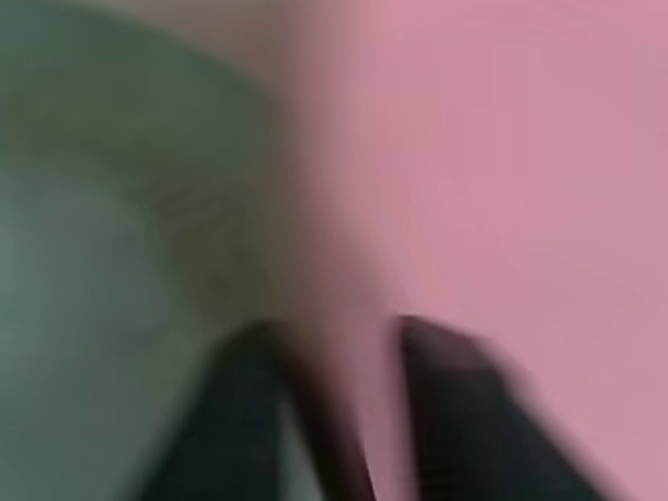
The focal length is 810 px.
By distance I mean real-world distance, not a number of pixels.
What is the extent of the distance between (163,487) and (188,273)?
0.162 feet

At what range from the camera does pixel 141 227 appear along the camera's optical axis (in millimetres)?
113

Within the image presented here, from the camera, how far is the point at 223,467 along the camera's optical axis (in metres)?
0.069

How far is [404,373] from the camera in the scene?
0.273ft

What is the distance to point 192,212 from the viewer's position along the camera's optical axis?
116 mm

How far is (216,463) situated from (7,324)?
50mm

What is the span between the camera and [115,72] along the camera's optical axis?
0.117 meters

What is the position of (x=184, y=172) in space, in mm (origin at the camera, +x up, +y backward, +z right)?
(11, -116, -22)

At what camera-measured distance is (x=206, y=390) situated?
0.258ft

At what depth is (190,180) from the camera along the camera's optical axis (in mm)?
116

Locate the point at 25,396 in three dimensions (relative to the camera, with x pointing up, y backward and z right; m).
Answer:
(-0.020, -0.104, -0.041)

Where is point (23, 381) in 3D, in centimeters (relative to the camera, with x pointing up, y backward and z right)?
(-1.8, -10.4, -4.2)

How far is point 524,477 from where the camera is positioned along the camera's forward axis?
0.230ft

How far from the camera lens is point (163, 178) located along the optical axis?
115 millimetres
